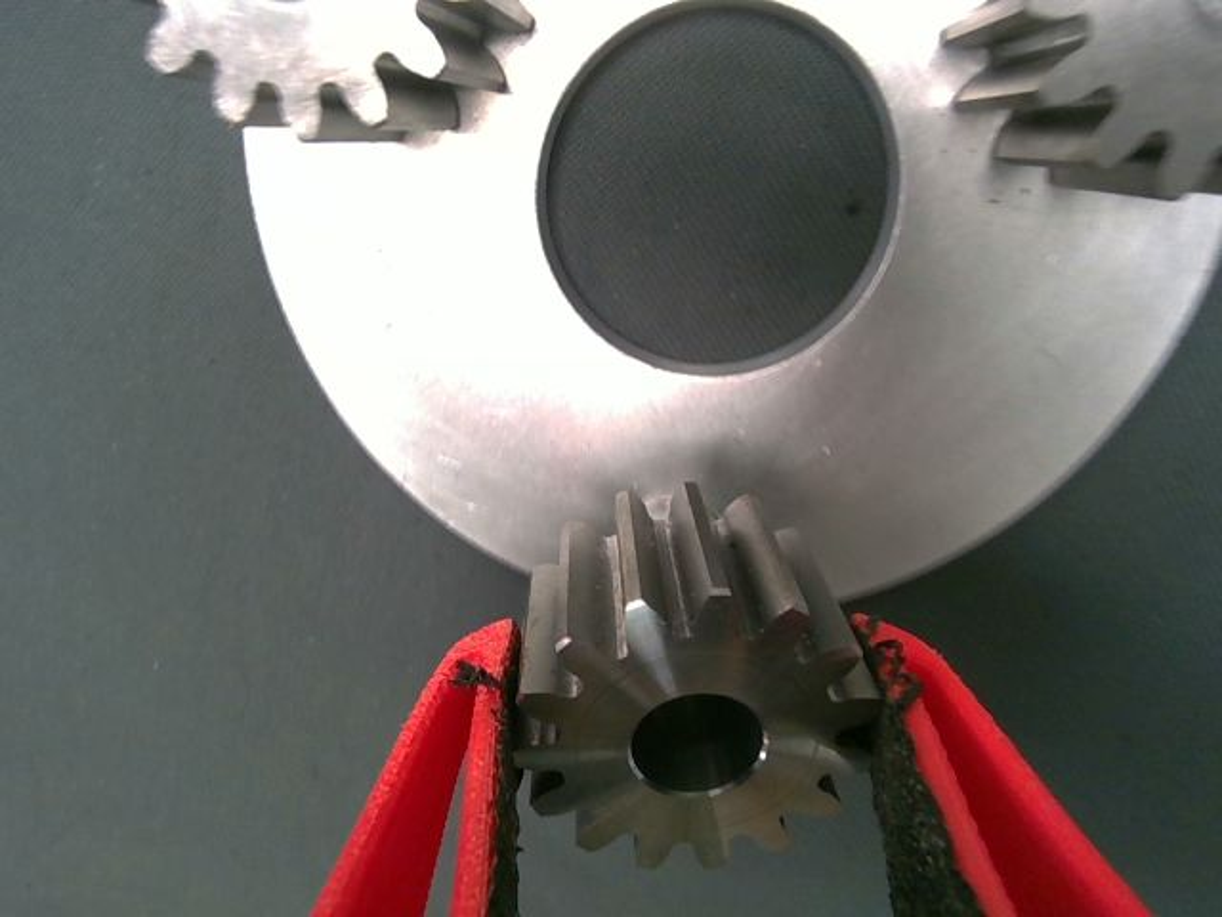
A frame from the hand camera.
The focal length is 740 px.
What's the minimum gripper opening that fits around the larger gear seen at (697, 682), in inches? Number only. 1.5
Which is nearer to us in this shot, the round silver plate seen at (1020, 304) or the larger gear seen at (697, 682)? larger gear
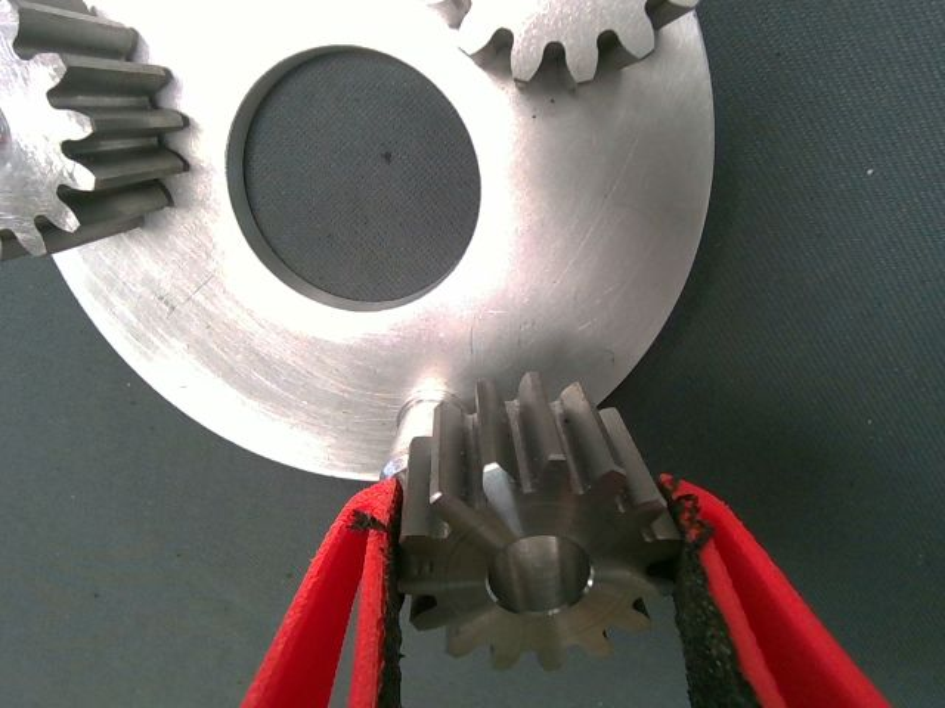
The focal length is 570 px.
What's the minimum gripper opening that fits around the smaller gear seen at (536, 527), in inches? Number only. 1.5
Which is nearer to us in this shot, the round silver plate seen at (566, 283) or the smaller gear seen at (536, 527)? smaller gear
